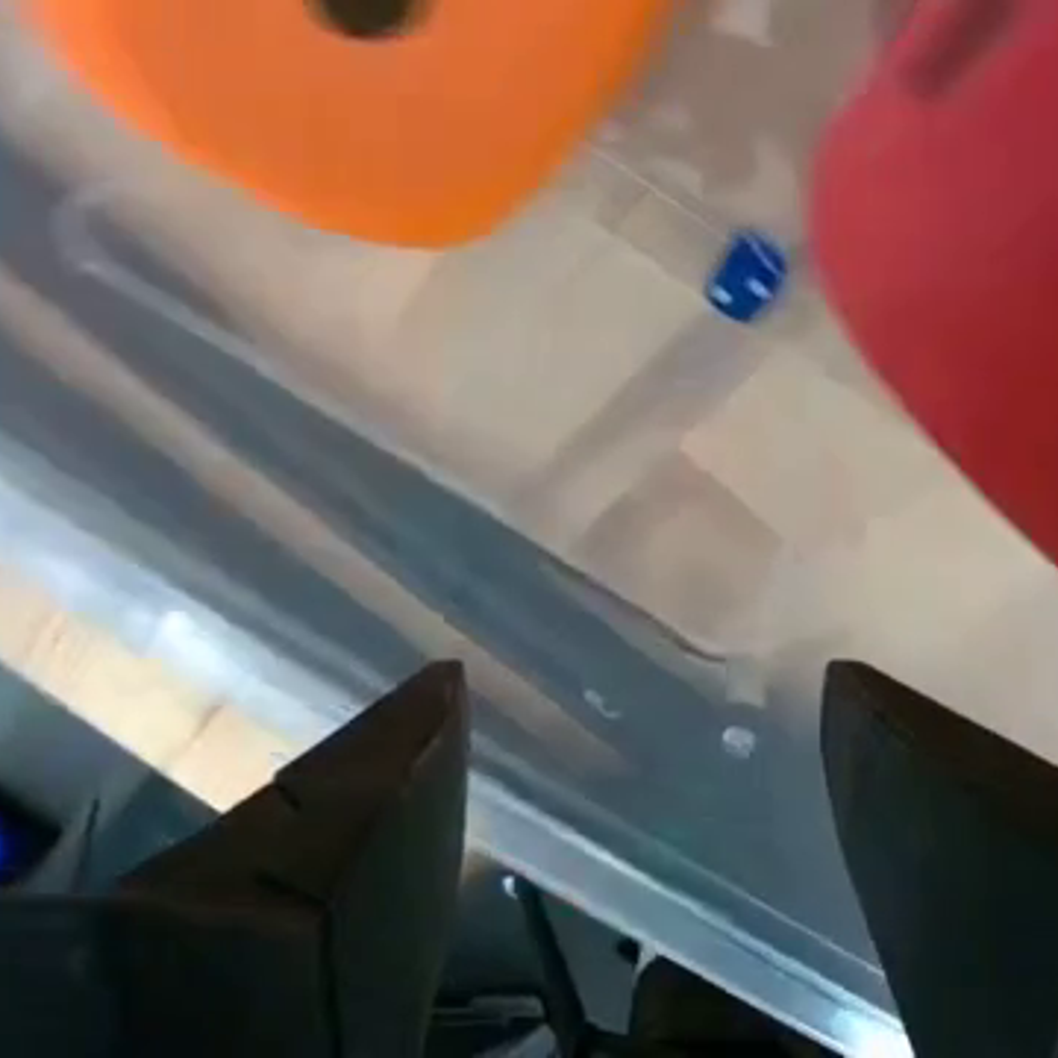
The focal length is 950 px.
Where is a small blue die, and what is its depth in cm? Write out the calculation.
Location: (750, 274)
Edge pixels: (728, 316), (766, 240)
Size in the image = sqrt((766 - 728)^2 + (316 - 240)^2) = 85 px
True size ≈ 1.9 cm
Depth = focal length * true size / size in the image = 950 * 1.9 / 85 = 21.2 cm
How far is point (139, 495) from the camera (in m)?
0.299
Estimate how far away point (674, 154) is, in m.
0.208
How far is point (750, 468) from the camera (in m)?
0.245
